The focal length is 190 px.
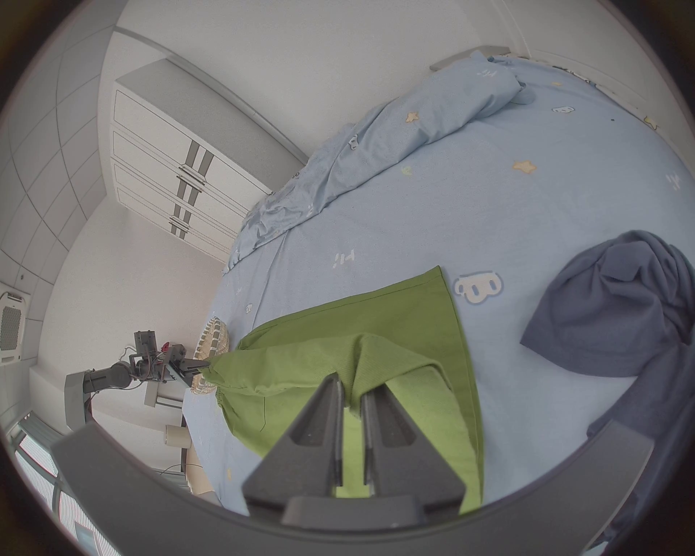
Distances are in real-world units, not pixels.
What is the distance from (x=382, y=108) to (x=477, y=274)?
579 millimetres

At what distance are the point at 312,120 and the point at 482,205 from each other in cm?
146.7

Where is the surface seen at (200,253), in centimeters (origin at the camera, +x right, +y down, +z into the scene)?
(-195.4, -32.9, 210.5)

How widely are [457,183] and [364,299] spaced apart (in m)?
0.23

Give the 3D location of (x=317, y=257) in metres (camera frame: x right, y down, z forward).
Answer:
(-0.064, -0.048, 0.416)

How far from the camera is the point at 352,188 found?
1.501 feet

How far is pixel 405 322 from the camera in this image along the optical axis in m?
0.21

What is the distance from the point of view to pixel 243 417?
295 millimetres

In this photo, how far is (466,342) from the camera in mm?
160

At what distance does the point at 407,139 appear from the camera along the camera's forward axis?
1.136ft

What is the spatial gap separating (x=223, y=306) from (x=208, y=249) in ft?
5.35

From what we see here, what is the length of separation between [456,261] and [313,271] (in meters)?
0.28

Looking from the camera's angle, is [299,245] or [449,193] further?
[299,245]

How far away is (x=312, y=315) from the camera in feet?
1.05

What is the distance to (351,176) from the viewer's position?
1.461ft

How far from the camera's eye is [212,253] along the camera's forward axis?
2027 mm

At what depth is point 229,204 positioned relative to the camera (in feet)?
4.23

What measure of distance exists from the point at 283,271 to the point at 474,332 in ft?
1.50

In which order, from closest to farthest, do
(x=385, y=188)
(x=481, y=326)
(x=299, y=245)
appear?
(x=481, y=326), (x=385, y=188), (x=299, y=245)

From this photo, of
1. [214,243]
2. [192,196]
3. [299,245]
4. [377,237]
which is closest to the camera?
[377,237]

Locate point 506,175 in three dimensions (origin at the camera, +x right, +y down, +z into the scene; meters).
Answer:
(0.230, -0.149, 0.196)

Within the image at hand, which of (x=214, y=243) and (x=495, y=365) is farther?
(x=214, y=243)

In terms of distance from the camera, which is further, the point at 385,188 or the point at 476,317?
the point at 385,188
